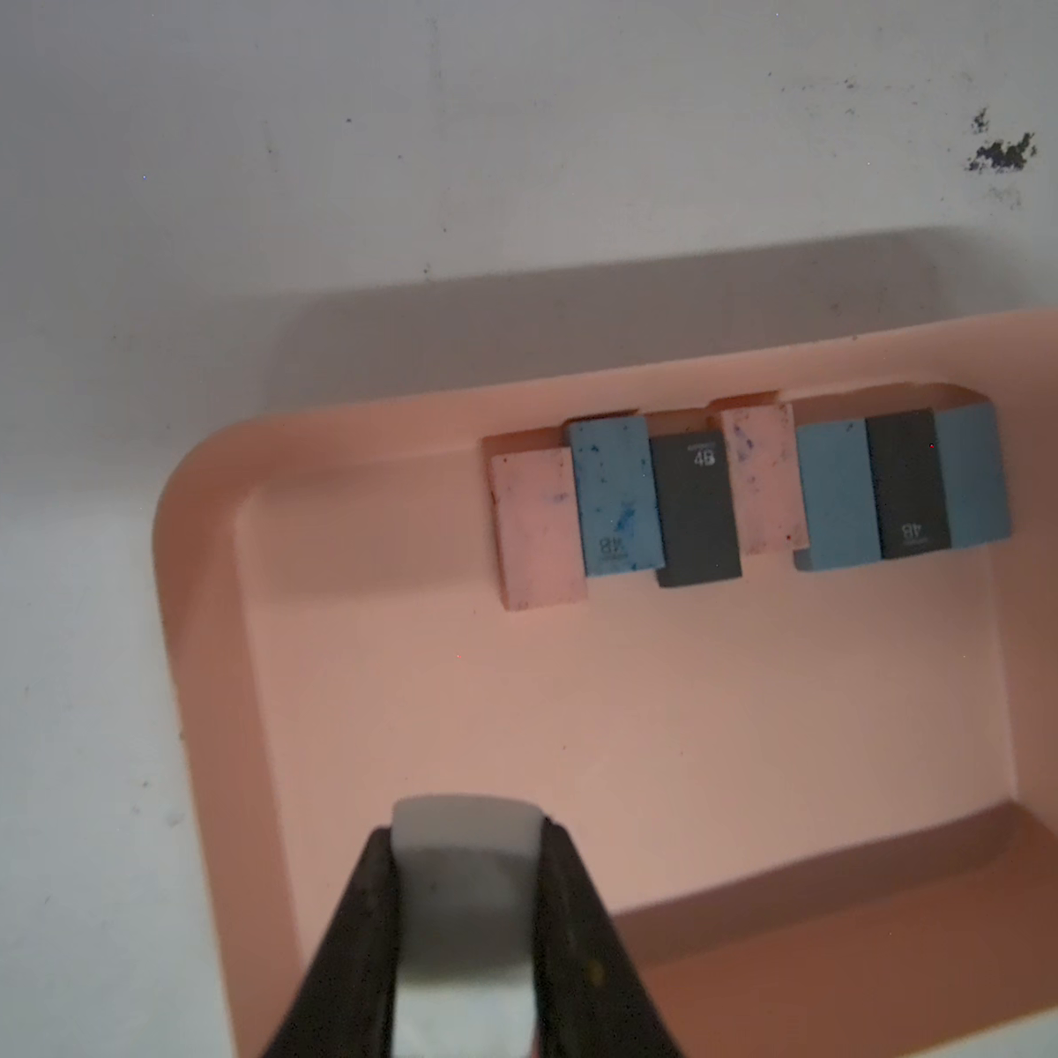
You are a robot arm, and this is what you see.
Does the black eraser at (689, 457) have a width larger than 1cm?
Yes
